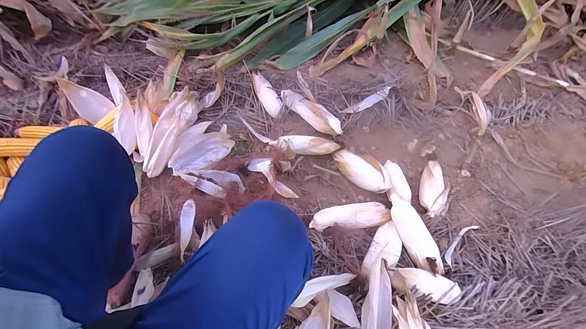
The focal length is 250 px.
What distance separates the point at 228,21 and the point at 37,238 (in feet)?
3.443

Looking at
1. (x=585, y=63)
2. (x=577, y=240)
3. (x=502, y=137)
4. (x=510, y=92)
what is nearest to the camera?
(x=577, y=240)

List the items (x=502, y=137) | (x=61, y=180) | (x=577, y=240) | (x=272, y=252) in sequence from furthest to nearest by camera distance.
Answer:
1. (x=502, y=137)
2. (x=577, y=240)
3. (x=61, y=180)
4. (x=272, y=252)

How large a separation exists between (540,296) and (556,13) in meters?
1.131

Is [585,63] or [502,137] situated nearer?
[502,137]

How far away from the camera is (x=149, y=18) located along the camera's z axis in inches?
39.90

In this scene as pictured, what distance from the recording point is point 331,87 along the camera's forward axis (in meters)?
1.023

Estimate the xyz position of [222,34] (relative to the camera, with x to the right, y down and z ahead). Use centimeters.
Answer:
(-29.2, -54.0, 103.8)

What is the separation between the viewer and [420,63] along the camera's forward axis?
111.3 centimetres

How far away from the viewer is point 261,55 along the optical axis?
3.663 ft

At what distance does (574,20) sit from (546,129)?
0.498 m

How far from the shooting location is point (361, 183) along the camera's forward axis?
76.3cm

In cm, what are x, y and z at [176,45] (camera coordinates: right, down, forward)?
(-48.3, -49.5, 103.6)

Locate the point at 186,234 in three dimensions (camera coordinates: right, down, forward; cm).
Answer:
(-28.6, 18.9, 67.0)

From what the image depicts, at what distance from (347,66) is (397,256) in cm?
79.2

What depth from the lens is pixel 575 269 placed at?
71.1 centimetres

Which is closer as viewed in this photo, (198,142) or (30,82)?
(198,142)

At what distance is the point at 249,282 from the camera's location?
299mm

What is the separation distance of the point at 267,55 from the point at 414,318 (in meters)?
1.080

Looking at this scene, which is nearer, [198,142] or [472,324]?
[472,324]

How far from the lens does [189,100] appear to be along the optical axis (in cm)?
88.5

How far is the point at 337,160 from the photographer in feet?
2.719

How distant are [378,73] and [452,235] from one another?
0.672 metres
